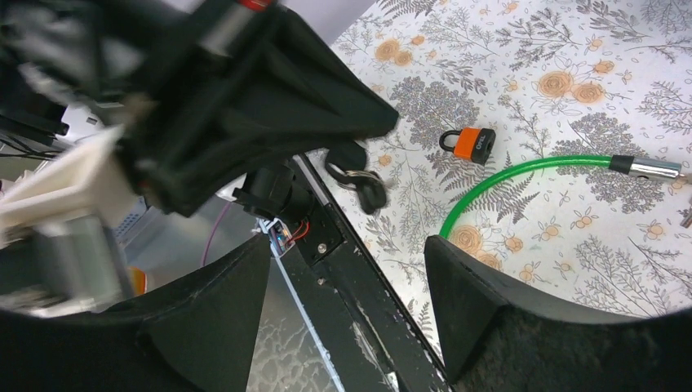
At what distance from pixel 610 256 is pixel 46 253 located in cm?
46.0

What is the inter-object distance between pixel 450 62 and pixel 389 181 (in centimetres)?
21.0

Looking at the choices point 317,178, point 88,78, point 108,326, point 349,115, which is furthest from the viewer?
point 317,178

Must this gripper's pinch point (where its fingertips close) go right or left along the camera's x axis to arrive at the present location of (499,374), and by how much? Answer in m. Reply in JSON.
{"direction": "right", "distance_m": 0.033}

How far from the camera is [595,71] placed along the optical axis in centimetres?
44.1

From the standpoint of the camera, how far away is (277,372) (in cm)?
51.1

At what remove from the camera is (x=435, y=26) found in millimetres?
584

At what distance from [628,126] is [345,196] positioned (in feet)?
1.22

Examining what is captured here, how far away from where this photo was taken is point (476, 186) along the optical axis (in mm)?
459

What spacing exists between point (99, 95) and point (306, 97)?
8.4cm

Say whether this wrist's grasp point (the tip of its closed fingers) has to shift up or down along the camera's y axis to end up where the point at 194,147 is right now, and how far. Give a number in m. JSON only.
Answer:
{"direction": "up", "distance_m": 0.038}

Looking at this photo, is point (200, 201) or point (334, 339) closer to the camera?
point (200, 201)

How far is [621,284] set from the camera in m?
0.36

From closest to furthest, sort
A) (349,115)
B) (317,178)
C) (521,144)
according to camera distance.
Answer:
(349,115) < (521,144) < (317,178)

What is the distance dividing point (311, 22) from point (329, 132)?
0.62m

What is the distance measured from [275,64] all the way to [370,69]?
1.616ft

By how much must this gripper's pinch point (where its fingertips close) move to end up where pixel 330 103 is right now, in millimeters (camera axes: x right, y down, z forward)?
(-9, -66, 25)

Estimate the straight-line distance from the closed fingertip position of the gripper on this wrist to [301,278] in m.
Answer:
0.41

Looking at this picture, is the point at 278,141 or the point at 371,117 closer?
the point at 278,141

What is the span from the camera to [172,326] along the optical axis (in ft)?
0.22

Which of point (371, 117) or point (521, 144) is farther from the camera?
point (521, 144)

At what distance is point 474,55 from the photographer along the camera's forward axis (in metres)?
0.53

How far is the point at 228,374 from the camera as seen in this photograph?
3.92 inches

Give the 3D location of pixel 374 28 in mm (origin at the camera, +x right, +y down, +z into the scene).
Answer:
(46, -317, 649)

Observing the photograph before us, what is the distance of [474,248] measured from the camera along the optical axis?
1.448 feet

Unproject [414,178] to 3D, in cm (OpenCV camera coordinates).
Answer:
(9.5, -3.1, 51.2)

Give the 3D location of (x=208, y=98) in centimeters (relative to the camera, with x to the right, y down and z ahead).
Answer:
(-5.5, -3.9, 13.6)
